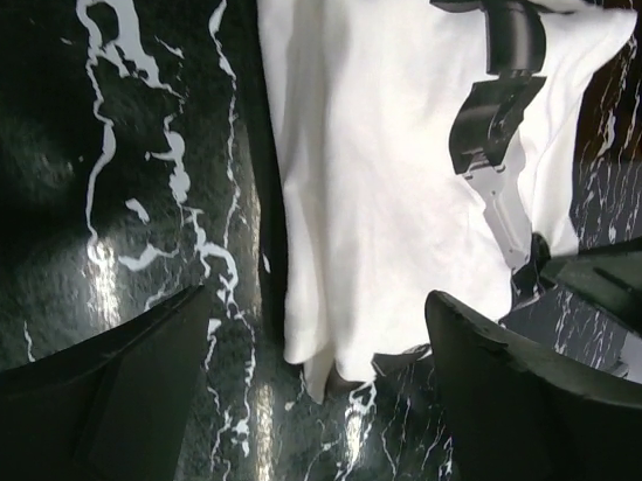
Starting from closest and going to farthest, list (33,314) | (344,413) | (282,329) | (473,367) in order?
(473,367) → (33,314) → (282,329) → (344,413)

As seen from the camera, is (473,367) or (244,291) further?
(244,291)

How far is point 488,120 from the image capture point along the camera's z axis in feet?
0.817

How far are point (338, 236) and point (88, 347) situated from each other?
0.427 feet

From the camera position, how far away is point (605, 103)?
1.348 feet

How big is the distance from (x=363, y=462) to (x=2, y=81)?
0.318 m

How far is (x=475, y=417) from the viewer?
0.327ft

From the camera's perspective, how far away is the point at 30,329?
0.554 feet

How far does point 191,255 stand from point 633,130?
484 millimetres

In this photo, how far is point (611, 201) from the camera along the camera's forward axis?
491 millimetres

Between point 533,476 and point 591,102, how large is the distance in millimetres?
412

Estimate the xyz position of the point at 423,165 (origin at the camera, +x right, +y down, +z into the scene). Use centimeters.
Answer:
(5.1, -3.8, 22.8)

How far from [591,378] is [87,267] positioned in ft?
0.552

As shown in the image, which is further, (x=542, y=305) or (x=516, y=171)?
(x=542, y=305)

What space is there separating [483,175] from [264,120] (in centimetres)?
13.4

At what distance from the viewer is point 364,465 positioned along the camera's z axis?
33.9cm

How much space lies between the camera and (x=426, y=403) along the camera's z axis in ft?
1.211

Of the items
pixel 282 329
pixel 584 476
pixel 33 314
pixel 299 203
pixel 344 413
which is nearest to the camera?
pixel 584 476

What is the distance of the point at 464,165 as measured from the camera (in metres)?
0.248

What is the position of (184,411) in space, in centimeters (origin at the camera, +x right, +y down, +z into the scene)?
(-3.7, 4.6, 12.3)

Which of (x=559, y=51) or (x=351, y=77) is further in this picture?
(x=559, y=51)

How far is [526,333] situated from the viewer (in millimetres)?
451

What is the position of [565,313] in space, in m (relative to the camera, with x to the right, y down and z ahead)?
(0.271, 0.081, 0.501)
